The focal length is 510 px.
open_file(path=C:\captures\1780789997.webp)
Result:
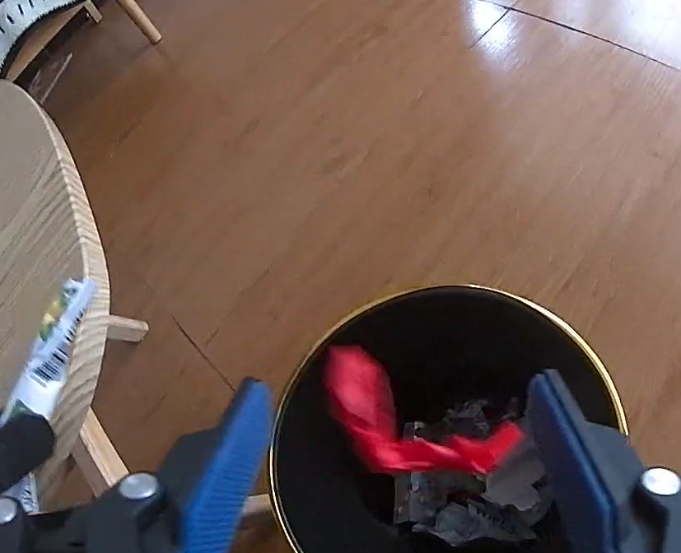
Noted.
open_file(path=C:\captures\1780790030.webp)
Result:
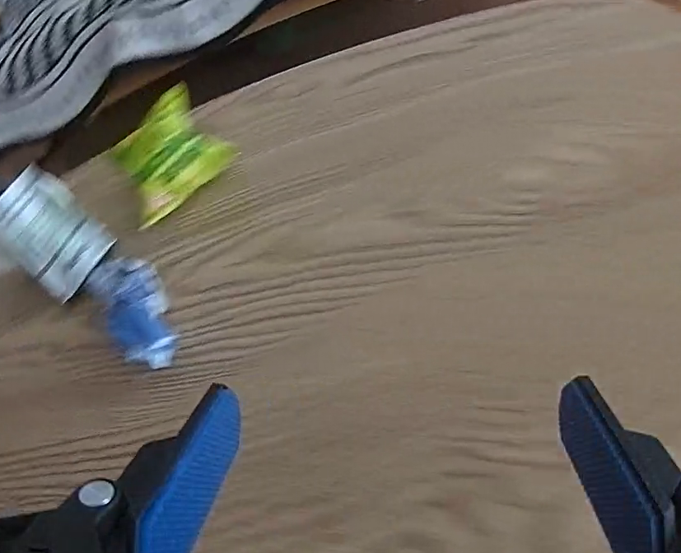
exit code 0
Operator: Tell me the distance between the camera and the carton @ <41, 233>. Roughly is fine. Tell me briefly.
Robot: The depth is 32 centimetres.
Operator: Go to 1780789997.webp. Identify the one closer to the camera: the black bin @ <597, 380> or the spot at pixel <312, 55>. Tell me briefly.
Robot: The black bin @ <597, 380> sits closer.
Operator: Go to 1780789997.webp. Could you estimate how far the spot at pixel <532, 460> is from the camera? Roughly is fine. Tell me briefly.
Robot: Its depth is about 44 centimetres.
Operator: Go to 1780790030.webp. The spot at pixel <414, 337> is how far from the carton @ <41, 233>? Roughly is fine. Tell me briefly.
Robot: Straight line: 28 centimetres.
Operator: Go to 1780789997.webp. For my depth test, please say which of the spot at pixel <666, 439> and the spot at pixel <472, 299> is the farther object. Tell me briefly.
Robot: The spot at pixel <666, 439> is the more distant one.
